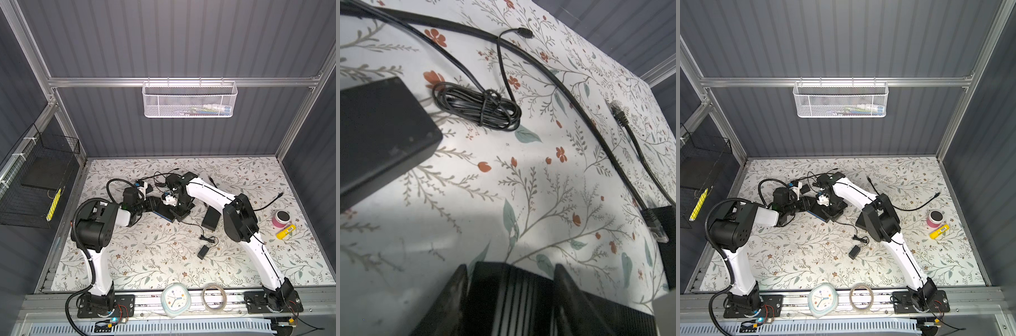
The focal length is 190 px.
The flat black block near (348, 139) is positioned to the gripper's left.
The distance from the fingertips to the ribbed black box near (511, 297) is 0.4 inches.
